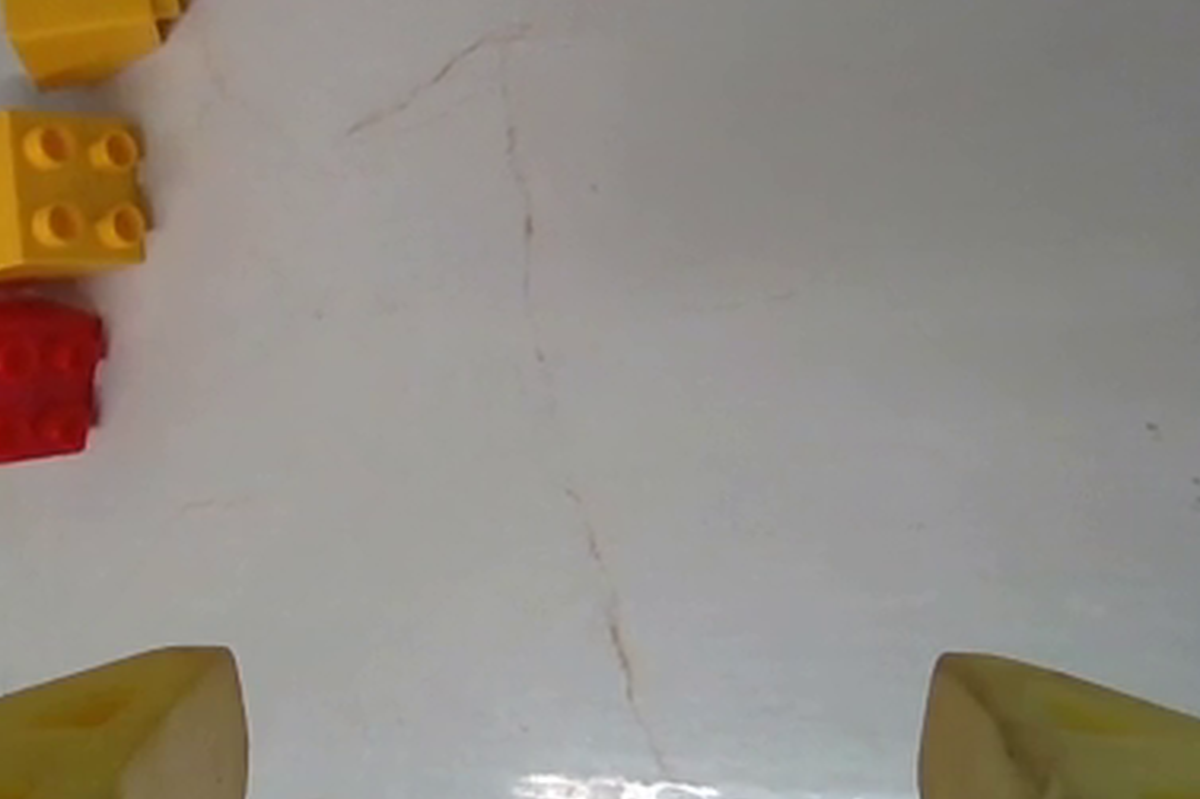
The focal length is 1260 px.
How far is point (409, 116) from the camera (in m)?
0.24
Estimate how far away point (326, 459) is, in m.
0.25
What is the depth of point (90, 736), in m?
0.08
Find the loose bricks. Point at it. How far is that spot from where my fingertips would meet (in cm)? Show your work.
Where the fingertips would meet: pixel (584, 711), depth ≈ 9.4 cm
Loose bricks: pixel (23, 195), depth ≈ 24.7 cm
Ahead = object depth − fingertip depth = 24.7 − 9.4 = 15.3 cm
Right of the fingertips ≈ -10.9 cm
Down from the fingertips ≈ -4.7 cm
Distance = √(ahead² + right² + down²) = √(15.3² + (-10.9)² + (-4.7)²) = 19.4 cm
